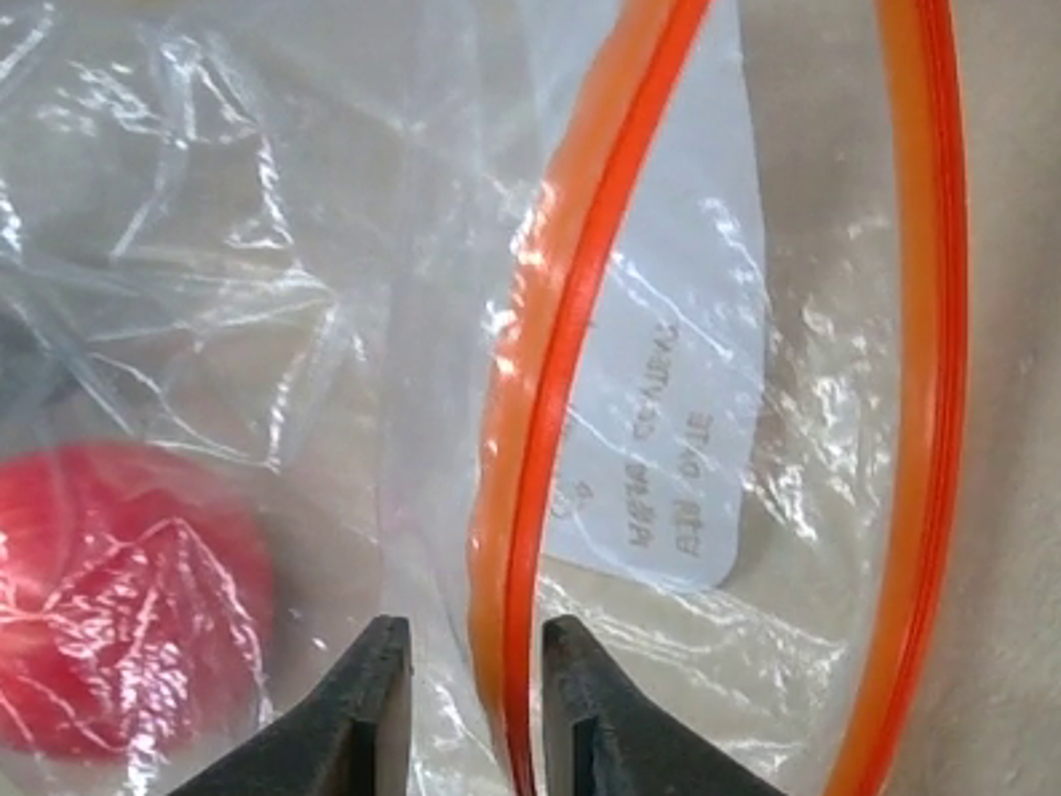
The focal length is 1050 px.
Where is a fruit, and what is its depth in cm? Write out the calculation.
Location: (100, 583)
Edge pixels: (97, 442), (97, 757)
Apparent size = 757 - 442 = 315 px
Actual size ≈ 7.2 cm
Depth = focal length * actual size / apparent size = 1050 * 7.2 / 315 = 24.0 cm
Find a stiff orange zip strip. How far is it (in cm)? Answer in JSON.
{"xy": [634, 76], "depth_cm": 12.4}
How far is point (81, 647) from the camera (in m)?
0.227
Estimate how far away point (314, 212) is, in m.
0.272
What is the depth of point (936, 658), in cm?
18.2
